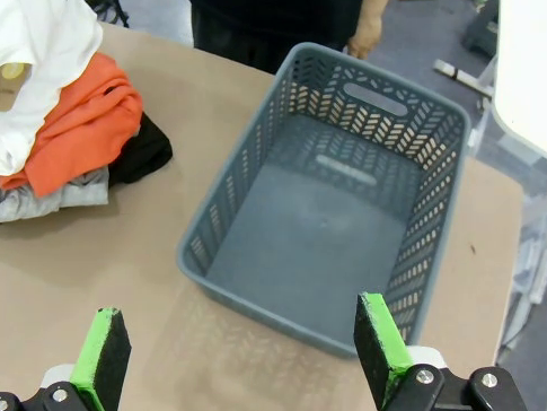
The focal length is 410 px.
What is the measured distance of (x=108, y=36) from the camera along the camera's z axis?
60.8 cm

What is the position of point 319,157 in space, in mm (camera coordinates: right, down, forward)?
(61, -63, 533)

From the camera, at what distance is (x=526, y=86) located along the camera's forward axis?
65.6cm

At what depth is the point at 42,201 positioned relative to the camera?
402 mm

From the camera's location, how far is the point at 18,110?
13.12 inches

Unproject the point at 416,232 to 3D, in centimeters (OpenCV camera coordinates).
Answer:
(16.5, 3.0, 45.3)

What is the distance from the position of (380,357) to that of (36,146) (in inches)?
16.15

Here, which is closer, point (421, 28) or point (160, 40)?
point (160, 40)

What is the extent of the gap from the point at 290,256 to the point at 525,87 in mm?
567

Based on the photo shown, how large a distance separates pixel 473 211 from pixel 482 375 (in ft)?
1.611

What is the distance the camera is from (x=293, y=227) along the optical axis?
49.1 cm

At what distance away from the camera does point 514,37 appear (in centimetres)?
71.6

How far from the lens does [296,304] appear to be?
45.3cm

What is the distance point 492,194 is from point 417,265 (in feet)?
0.766

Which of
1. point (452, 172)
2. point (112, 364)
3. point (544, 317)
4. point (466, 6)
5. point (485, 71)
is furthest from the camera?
point (466, 6)

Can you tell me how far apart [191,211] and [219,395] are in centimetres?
21.9

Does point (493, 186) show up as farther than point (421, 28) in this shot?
No

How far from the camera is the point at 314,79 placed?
1.621 ft

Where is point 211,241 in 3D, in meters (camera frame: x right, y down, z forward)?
(-0.065, 0.037, 0.428)

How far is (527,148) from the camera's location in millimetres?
1603

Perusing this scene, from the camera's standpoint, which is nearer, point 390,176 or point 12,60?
point 12,60

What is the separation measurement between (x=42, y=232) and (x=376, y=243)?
1.380 ft

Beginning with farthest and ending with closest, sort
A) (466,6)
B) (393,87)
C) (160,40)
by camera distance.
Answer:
1. (466,6)
2. (160,40)
3. (393,87)
